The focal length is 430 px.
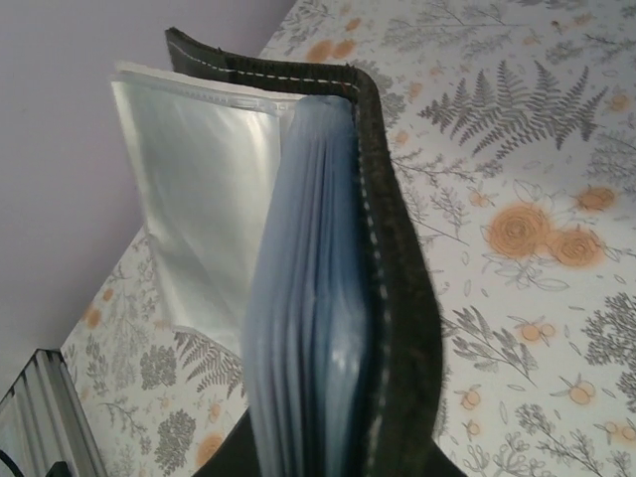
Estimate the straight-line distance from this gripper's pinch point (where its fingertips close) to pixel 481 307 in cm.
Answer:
25.1

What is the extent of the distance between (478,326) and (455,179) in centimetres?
13.1

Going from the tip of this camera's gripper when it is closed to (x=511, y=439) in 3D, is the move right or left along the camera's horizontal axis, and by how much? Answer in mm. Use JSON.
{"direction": "right", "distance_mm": 123}

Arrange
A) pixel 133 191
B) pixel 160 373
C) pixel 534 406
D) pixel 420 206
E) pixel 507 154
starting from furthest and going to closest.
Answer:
pixel 133 191 → pixel 160 373 → pixel 420 206 → pixel 507 154 → pixel 534 406

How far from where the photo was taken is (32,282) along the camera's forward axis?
615mm

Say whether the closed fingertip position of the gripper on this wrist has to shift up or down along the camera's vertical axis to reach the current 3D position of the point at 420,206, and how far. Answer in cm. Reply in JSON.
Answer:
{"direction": "up", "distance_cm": 6.4}

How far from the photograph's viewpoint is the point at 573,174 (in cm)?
31.5

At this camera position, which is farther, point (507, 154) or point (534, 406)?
point (507, 154)

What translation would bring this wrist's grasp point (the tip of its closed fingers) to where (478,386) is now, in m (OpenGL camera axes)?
(0.110, -0.069, -0.201)

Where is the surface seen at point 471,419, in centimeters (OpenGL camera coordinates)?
(10.6, -12.5, -29.0)

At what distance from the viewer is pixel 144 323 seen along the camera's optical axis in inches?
21.29

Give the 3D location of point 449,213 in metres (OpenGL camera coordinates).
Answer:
(0.112, 0.022, -0.362)

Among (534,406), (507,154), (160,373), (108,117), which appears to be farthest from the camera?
(108,117)

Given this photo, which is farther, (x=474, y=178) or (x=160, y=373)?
(x=160, y=373)

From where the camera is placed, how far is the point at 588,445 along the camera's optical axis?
249mm

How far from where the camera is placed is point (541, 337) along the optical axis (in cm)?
28.6

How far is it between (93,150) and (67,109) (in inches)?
2.41

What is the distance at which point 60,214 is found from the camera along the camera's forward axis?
59.7cm

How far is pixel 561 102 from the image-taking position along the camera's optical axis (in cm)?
34.3

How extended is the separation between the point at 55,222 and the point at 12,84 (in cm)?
18.4

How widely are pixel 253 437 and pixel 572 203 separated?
1.046ft

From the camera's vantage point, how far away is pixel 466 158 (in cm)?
37.2

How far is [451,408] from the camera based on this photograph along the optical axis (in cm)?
30.1

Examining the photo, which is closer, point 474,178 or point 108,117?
point 474,178

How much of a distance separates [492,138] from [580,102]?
2.75 inches

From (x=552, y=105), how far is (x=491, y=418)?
0.251m

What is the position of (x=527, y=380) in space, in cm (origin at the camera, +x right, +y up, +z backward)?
(14.0, -9.5, -28.1)
